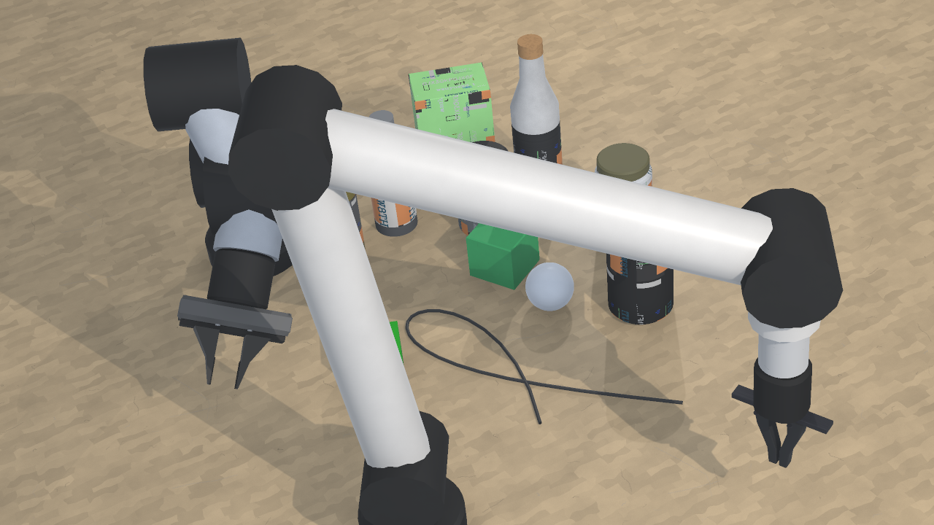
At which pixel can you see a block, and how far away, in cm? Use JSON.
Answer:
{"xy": [501, 255], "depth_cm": 185.4}

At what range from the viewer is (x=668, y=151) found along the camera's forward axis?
206.6cm

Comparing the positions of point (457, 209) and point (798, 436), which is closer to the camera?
point (457, 209)

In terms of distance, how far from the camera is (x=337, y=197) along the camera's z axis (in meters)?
1.317

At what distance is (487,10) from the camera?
237.4 cm

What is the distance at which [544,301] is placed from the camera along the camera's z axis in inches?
71.52

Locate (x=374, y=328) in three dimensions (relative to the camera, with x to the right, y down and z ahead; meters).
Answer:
(-0.082, 0.059, 1.404)

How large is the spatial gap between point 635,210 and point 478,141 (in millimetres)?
654

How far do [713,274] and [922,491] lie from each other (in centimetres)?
42.4

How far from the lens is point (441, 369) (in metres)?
1.789

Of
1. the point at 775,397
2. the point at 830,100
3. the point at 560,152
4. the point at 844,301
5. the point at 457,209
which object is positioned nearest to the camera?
the point at 457,209

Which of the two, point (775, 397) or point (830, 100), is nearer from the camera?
point (775, 397)

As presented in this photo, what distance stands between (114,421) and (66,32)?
880mm

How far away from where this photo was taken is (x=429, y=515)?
1.527m

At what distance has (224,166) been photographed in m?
1.654

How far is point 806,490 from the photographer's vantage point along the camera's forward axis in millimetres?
1607

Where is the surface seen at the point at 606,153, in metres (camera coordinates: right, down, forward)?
(0.166, -0.130, 1.869)

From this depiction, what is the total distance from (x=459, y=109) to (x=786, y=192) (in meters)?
0.640
